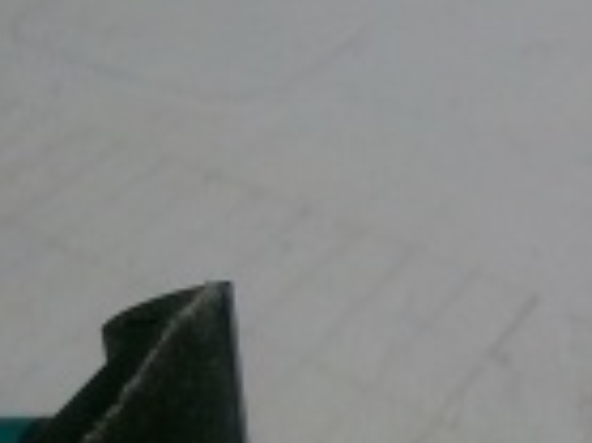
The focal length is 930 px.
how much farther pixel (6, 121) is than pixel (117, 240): 0.067 m
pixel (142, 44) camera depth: 0.389 m
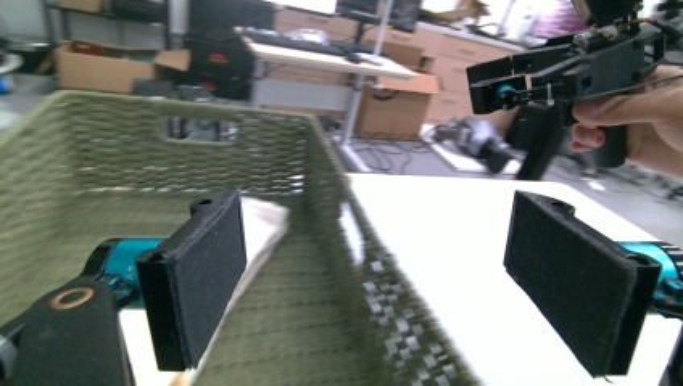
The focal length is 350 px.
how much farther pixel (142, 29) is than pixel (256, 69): 0.755 m
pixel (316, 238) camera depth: 0.403 m
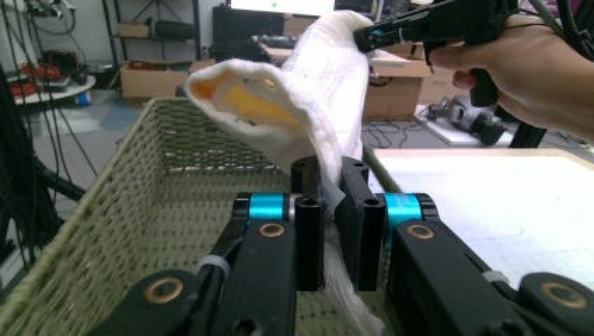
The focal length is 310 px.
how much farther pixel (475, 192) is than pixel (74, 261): 0.305 m
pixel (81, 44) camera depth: 2.603 m
